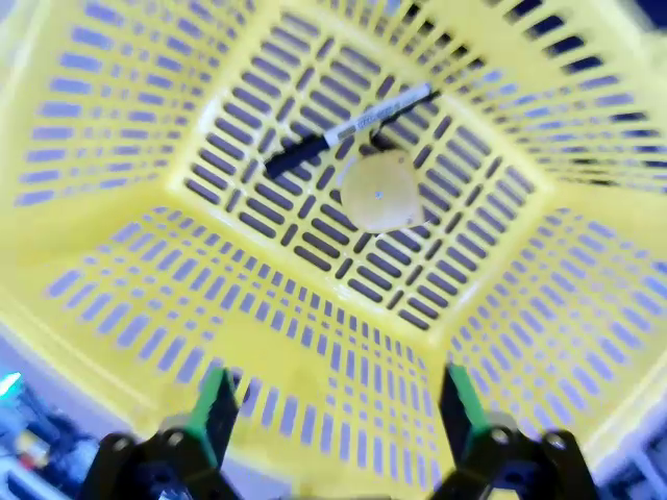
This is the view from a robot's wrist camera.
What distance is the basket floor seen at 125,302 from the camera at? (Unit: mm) 185
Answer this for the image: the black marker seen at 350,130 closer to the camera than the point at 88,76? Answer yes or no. No.
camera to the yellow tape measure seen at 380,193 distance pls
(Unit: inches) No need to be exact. 11
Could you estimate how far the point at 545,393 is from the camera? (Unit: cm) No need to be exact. 21
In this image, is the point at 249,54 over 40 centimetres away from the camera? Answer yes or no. No.
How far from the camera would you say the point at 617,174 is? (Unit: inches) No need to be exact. 7
